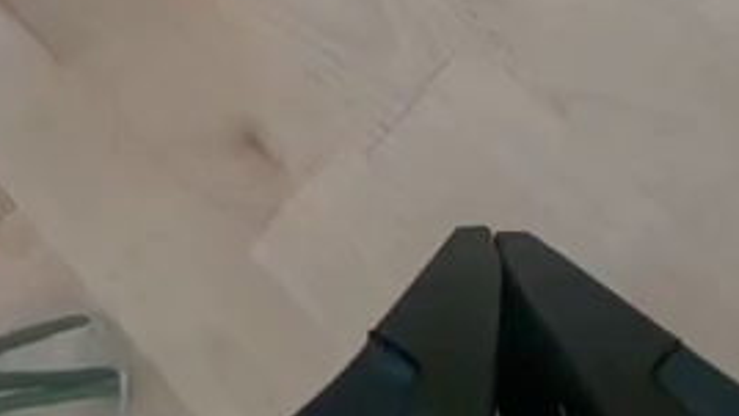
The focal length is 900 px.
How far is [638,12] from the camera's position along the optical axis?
0.839 ft

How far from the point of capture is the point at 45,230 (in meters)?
0.313

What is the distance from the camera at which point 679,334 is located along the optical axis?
24.5 centimetres

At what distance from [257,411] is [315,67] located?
0.108 metres

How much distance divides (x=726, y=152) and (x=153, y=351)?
186 millimetres

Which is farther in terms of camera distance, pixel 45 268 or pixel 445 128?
pixel 45 268

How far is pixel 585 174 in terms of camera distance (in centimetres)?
25.7

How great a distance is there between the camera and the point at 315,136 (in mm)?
284

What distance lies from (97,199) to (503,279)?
0.242m

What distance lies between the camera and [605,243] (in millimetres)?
253

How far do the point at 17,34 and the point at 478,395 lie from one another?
0.994 ft

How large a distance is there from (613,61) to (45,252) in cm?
19.8

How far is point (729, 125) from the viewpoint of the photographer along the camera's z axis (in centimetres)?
24.5

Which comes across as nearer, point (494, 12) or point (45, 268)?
point (494, 12)

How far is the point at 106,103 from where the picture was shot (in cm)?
31.1

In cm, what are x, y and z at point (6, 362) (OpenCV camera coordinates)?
(-12.1, 5.1, 31.3)

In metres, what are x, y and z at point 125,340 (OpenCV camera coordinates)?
(-0.078, 0.042, 0.299)

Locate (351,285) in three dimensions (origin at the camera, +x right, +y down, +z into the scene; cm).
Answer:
(-0.5, 2.3, 27.6)

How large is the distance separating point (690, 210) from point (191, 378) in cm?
16.0

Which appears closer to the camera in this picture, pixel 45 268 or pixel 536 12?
pixel 536 12

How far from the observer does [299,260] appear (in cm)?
28.2
